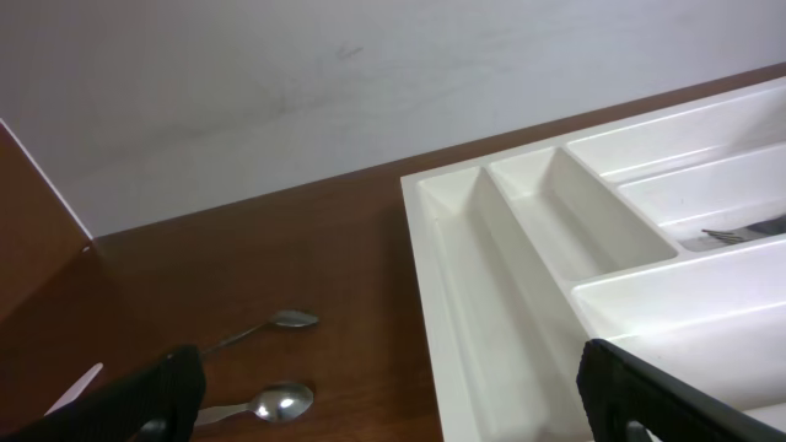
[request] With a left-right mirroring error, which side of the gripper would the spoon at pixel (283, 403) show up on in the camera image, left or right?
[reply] right
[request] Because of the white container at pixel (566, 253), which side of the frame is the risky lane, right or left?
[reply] right
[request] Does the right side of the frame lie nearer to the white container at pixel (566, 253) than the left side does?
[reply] yes
